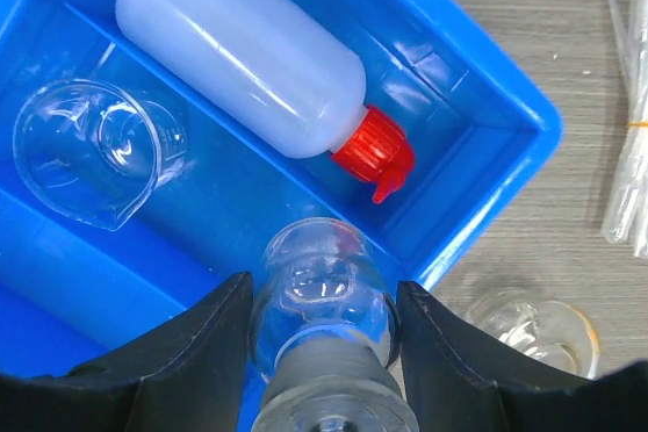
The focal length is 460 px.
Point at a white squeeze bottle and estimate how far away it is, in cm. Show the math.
Location: (206, 16)
Endpoints: (233, 117), (309, 17)
Size in pixels = √((309 - 233)² + (117 - 17)²) = 126 px
Real size ≈ 5.5 cm
Depth = focal length × real size / size in pixels = 460 × 5.5 / 126 = 20.1 cm
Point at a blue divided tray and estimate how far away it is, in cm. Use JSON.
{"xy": [56, 292], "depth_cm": 27.1}
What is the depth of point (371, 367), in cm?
10.0
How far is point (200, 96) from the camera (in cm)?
20.3
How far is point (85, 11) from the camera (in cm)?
18.7
